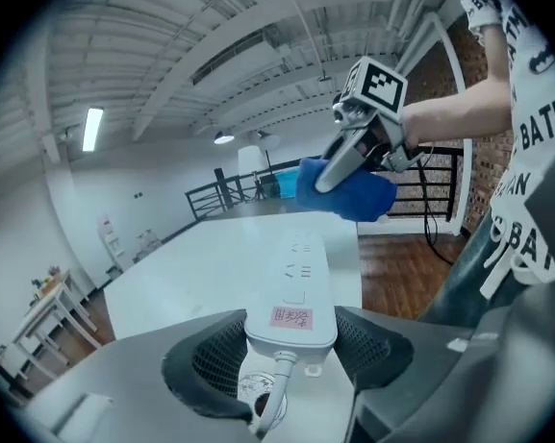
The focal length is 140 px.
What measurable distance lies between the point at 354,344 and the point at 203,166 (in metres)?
4.916

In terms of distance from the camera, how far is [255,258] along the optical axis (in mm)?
340

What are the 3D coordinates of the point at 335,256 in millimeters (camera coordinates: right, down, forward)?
(113, 68, 267)

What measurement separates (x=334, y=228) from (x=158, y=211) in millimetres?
4204

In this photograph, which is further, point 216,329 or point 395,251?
point 395,251

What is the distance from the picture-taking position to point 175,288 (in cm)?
28.7

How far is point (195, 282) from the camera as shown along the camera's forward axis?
300mm

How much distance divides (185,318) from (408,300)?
122.3cm

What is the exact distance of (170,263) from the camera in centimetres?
41.4

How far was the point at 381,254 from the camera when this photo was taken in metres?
1.213

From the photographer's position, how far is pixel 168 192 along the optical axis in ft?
10.915

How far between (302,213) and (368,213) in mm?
340

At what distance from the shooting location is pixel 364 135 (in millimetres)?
151

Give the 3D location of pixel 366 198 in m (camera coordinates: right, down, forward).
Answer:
(0.129, -0.035, 0.189)

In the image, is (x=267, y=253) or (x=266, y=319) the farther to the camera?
(x=267, y=253)

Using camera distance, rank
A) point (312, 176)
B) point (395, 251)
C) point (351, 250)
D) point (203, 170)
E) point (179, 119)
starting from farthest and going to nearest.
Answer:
1. point (203, 170)
2. point (179, 119)
3. point (395, 251)
4. point (351, 250)
5. point (312, 176)

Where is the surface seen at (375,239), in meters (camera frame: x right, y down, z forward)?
(1.122, 0.198, 1.454)

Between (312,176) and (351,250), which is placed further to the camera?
(351,250)

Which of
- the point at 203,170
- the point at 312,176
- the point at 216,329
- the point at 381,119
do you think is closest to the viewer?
the point at 216,329

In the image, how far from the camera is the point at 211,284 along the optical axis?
0.918ft

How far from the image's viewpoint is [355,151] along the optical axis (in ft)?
0.543

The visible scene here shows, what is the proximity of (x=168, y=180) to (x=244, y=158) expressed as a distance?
364.1 cm

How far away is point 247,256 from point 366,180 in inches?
12.00
